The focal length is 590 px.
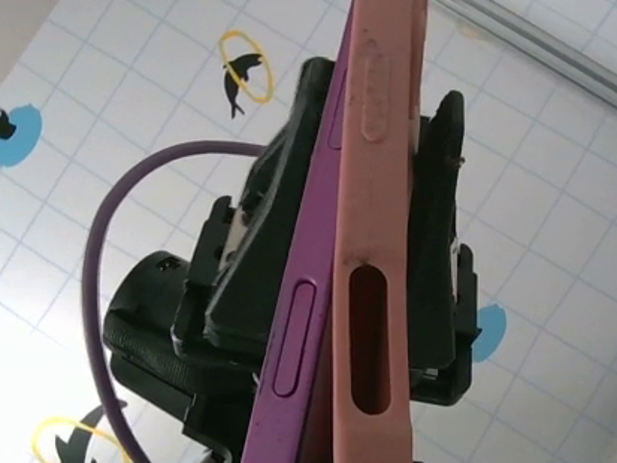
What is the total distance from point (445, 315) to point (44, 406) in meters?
0.780

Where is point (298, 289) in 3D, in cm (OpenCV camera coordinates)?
(-0.2, 1.0, 9.9)

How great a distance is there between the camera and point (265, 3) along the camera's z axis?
85.8cm

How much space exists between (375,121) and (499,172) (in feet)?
2.434

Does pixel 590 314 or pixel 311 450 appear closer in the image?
pixel 311 450

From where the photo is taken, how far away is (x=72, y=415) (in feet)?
2.599

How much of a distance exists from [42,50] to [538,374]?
2.679 ft

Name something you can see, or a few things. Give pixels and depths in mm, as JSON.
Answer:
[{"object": "case wall", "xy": [375, 145], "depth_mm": 93}]

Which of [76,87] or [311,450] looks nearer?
[311,450]

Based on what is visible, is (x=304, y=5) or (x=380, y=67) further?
(x=304, y=5)

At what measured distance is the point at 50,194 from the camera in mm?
843

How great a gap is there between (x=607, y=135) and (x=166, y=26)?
634 mm

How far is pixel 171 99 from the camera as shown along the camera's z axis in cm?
84.9

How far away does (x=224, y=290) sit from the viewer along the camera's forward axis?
163 mm

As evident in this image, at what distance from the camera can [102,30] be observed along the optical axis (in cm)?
87.2

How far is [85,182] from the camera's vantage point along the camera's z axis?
841mm

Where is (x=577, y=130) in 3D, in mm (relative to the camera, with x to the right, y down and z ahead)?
(372, -140, 789)

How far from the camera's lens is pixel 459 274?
214 mm
